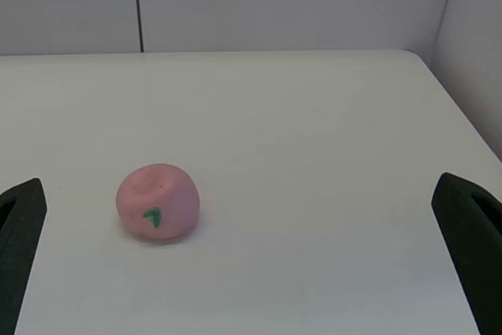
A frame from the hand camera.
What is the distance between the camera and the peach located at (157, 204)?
Roughly 35.0 cm from the viewpoint.

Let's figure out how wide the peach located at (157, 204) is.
6.0 cm or so.

